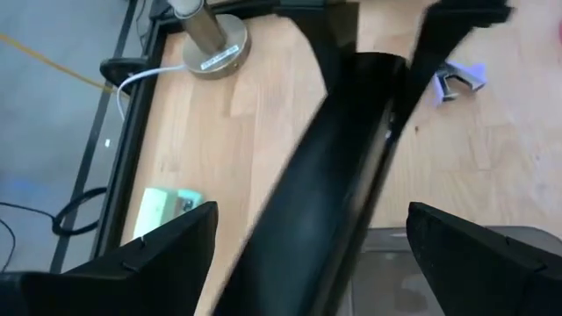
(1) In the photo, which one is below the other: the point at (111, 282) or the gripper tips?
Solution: the point at (111, 282)
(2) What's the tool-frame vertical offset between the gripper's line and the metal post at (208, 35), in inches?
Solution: up by 3.2 in
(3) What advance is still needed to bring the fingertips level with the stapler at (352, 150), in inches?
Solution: 0.4 in
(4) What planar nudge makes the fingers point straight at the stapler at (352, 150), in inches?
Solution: right by 0.7 in and up by 0.8 in
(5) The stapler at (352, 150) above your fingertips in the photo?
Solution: yes
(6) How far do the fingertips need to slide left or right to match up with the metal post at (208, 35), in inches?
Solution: left by 4.1 in
